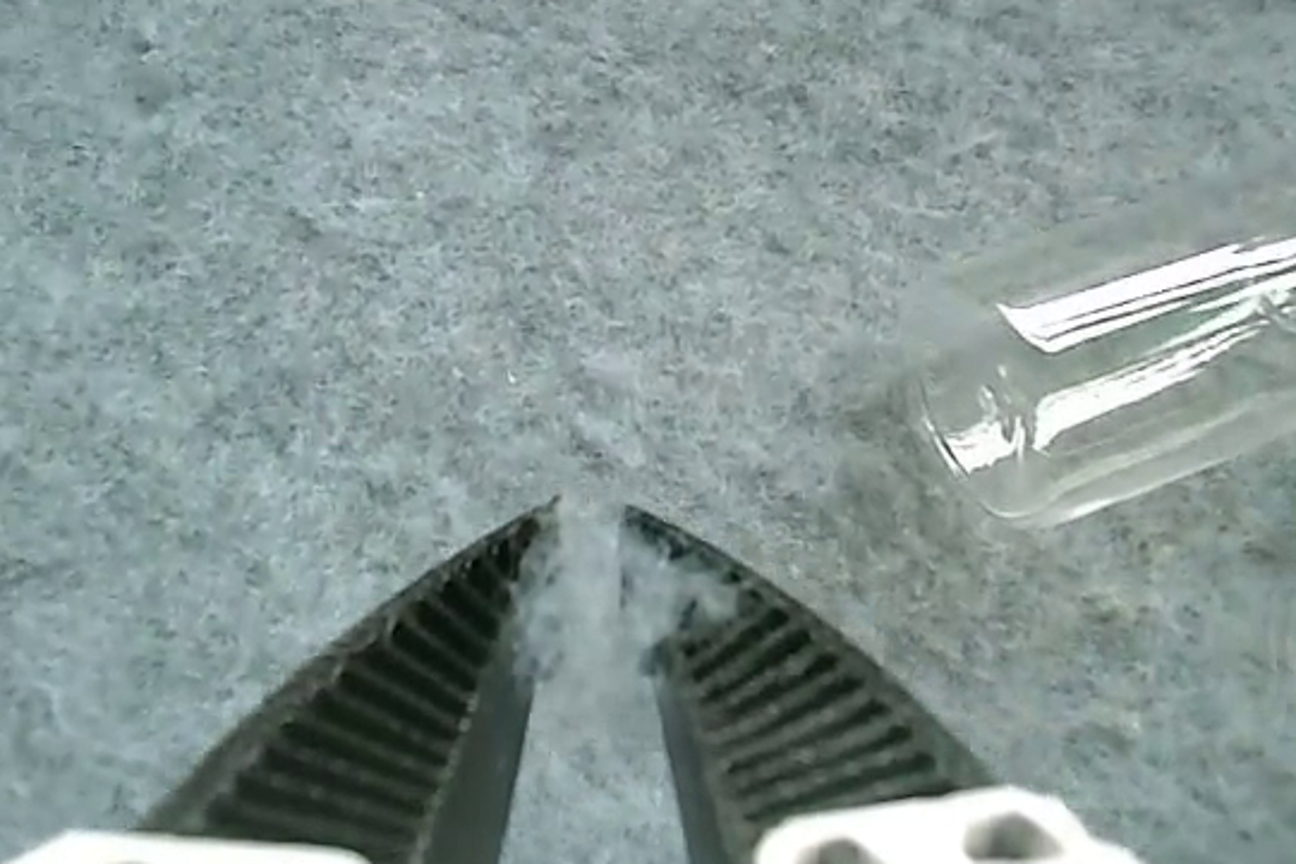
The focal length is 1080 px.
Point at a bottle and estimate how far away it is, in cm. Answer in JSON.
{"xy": [1112, 357], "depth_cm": 19.1}
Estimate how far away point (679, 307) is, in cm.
19.3
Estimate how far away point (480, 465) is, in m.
0.181
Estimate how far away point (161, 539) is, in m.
0.177
